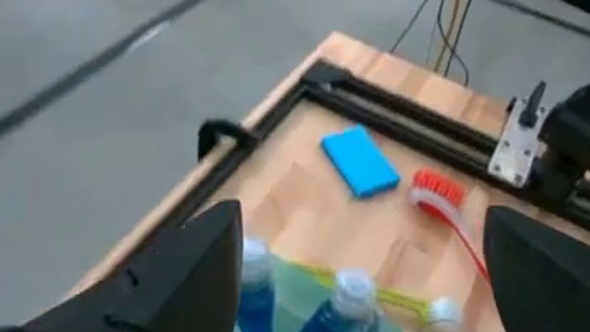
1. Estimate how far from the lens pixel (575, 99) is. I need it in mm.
Close to 596 millimetres.
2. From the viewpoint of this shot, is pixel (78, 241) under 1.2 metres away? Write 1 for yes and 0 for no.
0
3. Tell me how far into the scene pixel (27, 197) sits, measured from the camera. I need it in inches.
65 inches, roughly.
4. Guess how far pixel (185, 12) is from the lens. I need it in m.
Maybe 2.40 metres.
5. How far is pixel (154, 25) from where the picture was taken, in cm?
The depth is 231 centimetres.
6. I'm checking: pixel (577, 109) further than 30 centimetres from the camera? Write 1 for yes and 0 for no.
1
